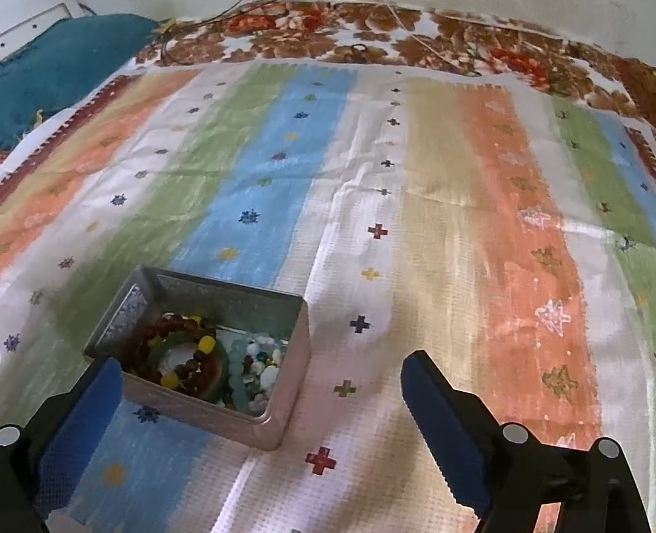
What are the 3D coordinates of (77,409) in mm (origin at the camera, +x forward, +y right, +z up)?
(74, -62, -38)

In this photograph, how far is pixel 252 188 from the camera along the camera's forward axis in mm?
428

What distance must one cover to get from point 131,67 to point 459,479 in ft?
3.459

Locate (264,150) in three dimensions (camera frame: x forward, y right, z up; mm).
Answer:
(479, -83, 156)

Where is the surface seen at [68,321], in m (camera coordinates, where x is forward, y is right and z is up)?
(0.294, -0.247, -0.055)

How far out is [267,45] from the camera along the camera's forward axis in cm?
76.2

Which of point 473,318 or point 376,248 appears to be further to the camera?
point 376,248

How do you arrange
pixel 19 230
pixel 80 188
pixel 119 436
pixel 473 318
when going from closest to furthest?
1. pixel 119 436
2. pixel 473 318
3. pixel 19 230
4. pixel 80 188

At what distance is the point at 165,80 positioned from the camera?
0.691 m

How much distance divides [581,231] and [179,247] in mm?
467

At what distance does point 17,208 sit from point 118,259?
0.271 metres

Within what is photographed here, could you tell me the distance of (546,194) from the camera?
420mm

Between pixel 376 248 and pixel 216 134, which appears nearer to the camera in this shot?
pixel 376 248

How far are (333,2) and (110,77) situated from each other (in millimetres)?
618

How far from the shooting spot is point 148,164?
474 mm

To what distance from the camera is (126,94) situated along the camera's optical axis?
2.191ft

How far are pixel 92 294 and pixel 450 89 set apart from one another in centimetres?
65.7

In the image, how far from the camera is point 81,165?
0.484 meters

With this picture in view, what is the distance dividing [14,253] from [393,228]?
466mm

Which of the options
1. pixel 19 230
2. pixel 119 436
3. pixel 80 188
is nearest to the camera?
pixel 119 436

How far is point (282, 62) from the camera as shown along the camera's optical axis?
0.701 metres

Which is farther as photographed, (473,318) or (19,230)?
(19,230)

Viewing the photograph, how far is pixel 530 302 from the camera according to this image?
0.316 m
